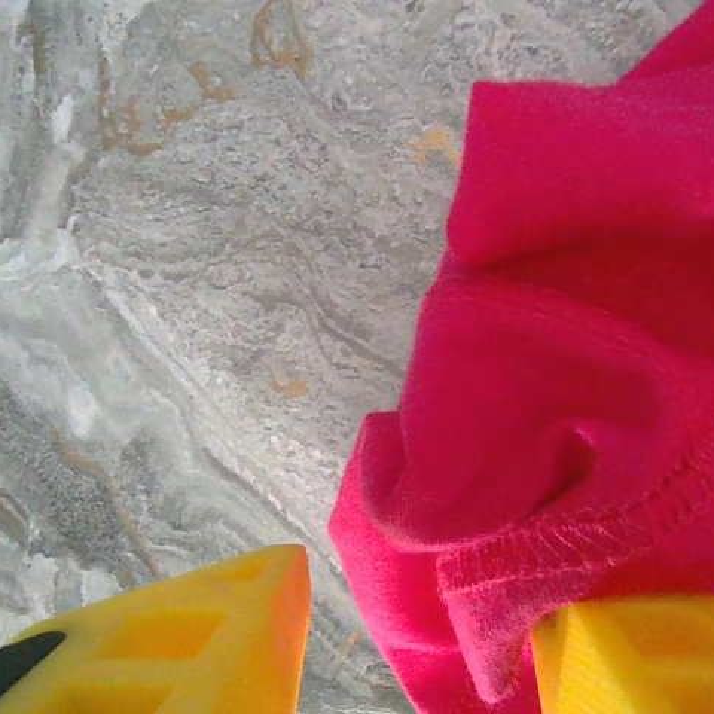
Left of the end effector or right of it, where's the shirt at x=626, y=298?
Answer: right
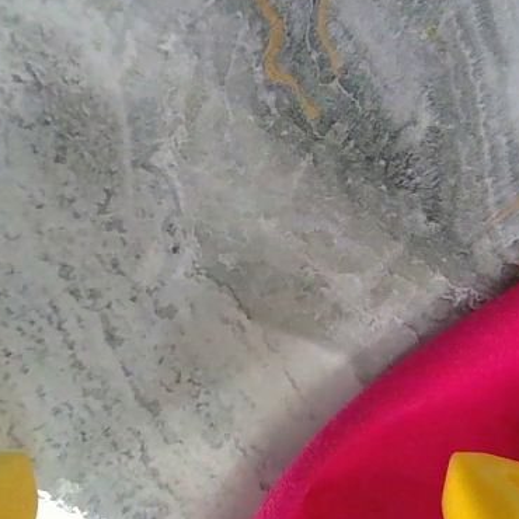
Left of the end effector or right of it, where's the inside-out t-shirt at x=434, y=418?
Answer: right
